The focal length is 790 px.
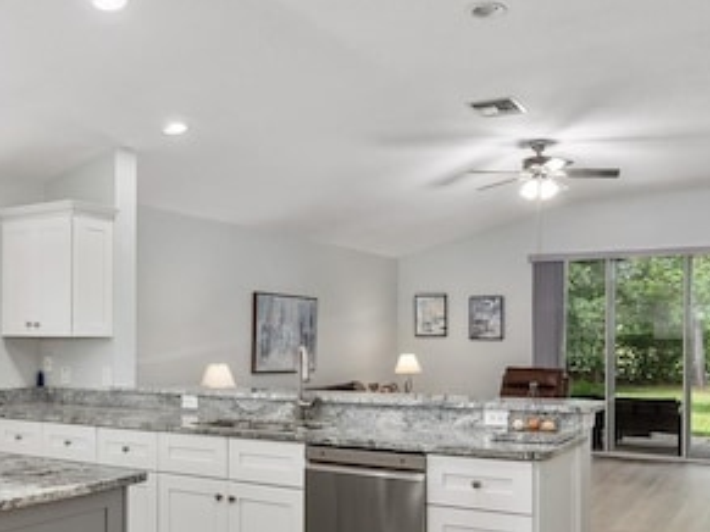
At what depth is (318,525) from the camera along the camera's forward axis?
3.44m

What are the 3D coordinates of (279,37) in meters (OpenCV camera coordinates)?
(-0.36, -1.09, 3.97)

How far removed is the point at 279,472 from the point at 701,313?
6083 mm

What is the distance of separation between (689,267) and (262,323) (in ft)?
14.7

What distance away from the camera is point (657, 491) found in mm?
6559

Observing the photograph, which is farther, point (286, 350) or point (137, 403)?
point (286, 350)

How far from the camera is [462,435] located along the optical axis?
351cm

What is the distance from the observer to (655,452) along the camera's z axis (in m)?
8.31

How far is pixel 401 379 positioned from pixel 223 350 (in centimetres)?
324

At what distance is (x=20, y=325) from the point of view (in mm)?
5083

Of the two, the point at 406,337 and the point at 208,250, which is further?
the point at 406,337

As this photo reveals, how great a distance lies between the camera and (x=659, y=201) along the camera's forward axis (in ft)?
27.7

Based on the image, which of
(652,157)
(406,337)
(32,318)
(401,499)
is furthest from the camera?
(406,337)

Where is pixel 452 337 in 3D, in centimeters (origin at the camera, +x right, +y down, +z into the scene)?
(121, 91, 974)

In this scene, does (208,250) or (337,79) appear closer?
(337,79)

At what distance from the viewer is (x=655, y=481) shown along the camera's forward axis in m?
6.99

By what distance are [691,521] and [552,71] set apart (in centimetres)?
338

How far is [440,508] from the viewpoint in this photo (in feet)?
10.3

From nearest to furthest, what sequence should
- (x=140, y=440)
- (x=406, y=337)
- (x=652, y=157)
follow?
(x=140, y=440), (x=652, y=157), (x=406, y=337)

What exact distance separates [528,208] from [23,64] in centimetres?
615

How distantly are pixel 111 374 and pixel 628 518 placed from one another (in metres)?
3.77

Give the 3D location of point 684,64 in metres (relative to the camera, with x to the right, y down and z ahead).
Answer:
(1.80, -1.09, 4.41)

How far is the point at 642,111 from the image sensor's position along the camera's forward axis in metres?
5.30
